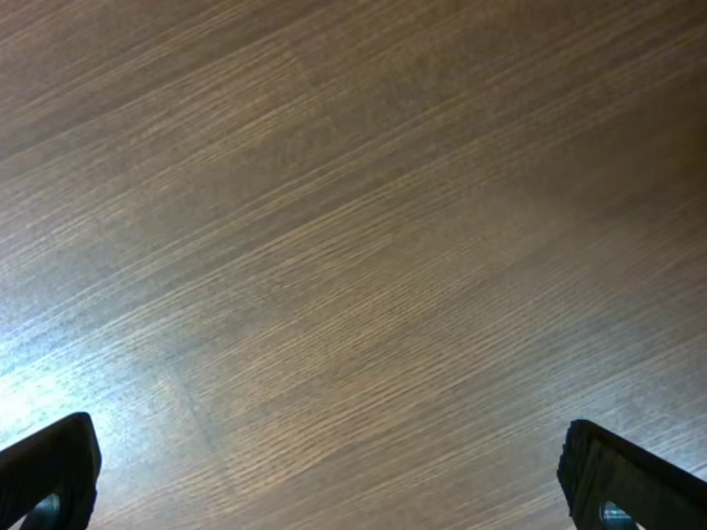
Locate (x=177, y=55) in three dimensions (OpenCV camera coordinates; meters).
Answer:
(-0.114, -0.135, 0.302)

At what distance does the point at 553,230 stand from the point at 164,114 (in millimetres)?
260

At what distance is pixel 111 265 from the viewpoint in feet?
1.00

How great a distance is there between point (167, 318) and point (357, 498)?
170 mm

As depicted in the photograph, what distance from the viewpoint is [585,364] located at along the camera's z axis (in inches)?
12.13

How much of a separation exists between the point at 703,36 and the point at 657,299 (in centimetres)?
16.8

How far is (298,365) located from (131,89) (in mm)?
209

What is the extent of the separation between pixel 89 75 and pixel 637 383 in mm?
405

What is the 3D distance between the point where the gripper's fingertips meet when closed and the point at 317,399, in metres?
0.22

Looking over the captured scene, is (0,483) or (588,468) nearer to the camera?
(0,483)

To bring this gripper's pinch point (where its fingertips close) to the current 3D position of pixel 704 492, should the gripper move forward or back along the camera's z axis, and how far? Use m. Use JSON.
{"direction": "back", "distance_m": 0.028}

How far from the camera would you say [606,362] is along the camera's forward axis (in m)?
0.31

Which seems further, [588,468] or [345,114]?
[345,114]

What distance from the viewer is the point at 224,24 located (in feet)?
0.99

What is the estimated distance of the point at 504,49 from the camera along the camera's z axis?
30.4cm

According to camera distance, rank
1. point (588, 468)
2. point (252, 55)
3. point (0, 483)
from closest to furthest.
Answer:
point (0, 483) → point (588, 468) → point (252, 55)

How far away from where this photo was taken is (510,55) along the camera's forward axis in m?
0.30

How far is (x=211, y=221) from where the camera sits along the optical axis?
1.001 feet

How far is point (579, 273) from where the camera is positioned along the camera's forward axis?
307 mm

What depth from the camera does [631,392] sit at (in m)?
0.31

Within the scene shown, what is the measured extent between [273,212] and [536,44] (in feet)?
0.65

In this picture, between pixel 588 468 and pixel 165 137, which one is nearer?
pixel 588 468

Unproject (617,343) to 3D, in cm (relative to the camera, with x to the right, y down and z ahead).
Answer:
(16.8, 5.0, 30.8)

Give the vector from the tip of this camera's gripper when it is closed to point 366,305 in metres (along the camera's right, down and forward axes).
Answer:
(0.011, -0.009, 0.212)

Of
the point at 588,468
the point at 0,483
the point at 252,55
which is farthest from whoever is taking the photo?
the point at 252,55

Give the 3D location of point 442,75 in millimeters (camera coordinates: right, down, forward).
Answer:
(56, -120, 304)

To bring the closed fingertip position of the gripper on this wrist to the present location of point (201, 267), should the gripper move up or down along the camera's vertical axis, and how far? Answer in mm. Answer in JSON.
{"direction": "up", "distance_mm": 33}
